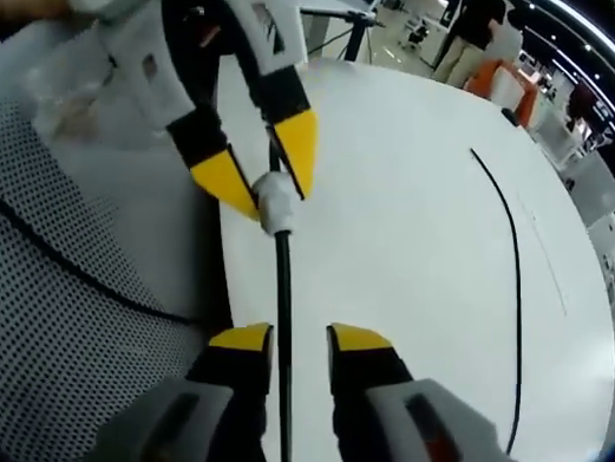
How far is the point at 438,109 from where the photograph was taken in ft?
1.61

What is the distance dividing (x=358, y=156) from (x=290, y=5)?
266 millimetres

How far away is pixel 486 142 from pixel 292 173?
2.005 ft

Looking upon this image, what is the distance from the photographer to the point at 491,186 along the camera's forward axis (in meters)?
0.38

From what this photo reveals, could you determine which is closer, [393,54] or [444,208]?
[444,208]

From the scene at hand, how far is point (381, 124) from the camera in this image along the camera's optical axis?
0.39m

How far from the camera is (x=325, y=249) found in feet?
0.81

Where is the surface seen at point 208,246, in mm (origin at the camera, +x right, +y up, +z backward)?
(-97, -16, -230)

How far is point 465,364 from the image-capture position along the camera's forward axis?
209 mm

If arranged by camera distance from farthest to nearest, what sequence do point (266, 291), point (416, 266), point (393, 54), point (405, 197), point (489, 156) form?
point (393, 54), point (489, 156), point (405, 197), point (416, 266), point (266, 291)

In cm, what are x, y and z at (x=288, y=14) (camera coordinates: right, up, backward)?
(-0.8, 9.2, -7.6)

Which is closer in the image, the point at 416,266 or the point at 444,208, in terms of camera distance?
the point at 416,266

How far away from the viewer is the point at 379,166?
32.9 cm

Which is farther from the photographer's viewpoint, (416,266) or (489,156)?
(489,156)

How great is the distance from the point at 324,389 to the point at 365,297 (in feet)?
0.32

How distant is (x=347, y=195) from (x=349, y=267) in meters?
0.09

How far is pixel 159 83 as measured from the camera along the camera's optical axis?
7.6 centimetres

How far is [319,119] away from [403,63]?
3.75 m

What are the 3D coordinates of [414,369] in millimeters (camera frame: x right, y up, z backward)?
(105, -137, -201)

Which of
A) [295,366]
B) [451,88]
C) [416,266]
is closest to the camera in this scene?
[295,366]

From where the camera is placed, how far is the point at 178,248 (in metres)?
0.22

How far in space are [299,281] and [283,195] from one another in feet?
0.41

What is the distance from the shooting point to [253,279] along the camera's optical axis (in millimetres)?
219
